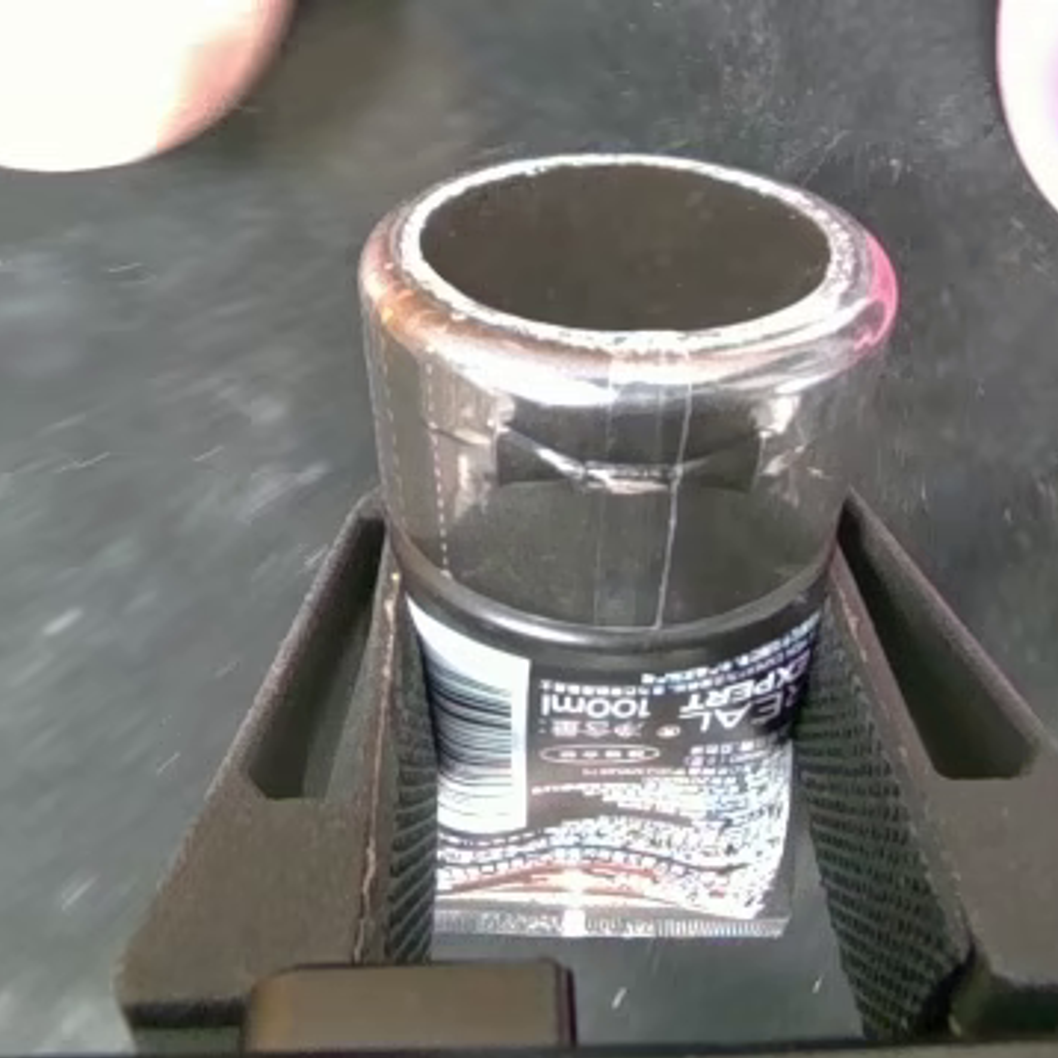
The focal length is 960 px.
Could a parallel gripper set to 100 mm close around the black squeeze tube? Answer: yes
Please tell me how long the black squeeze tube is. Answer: about 86 mm
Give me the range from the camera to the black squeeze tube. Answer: about 89 mm
